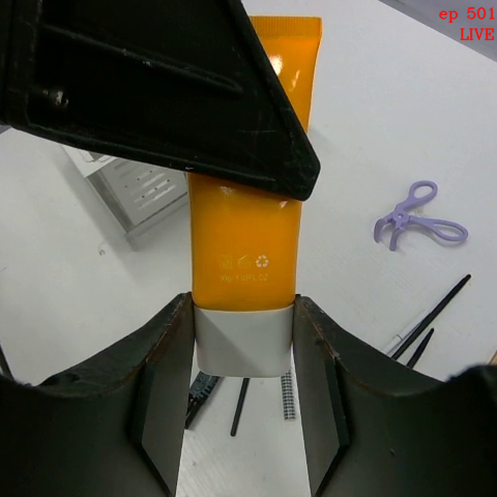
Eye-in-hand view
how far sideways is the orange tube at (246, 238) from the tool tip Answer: Right: 1 mm
